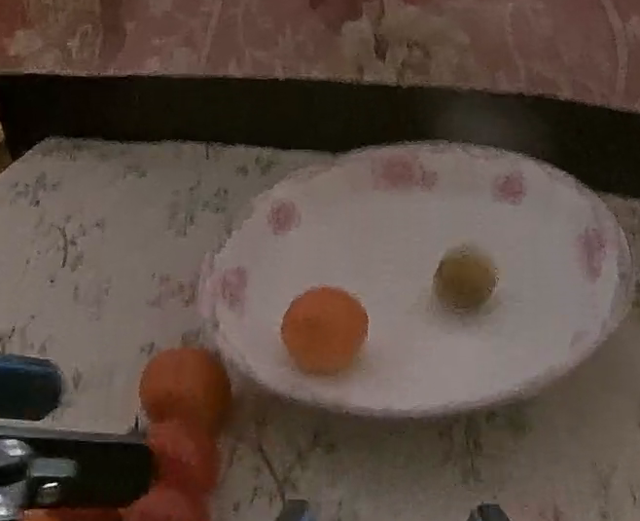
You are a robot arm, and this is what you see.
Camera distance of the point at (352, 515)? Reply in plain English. The point at (352, 515) is at a depth of 23.9 centimeters.
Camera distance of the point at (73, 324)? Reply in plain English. The point at (73, 324) is at a depth of 34.5 centimeters.
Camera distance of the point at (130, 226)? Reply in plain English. The point at (130, 226) is at a depth of 41.0 centimeters.
